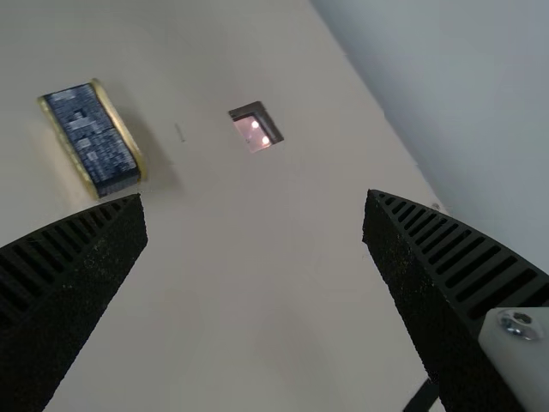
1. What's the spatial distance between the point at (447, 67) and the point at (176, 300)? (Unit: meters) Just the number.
0.474
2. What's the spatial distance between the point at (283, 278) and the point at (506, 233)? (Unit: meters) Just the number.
0.379
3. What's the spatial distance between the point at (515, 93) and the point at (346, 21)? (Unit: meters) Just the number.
0.285
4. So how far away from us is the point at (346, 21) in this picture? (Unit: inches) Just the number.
22.2
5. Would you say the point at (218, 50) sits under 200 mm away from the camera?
no
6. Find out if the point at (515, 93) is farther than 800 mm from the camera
no
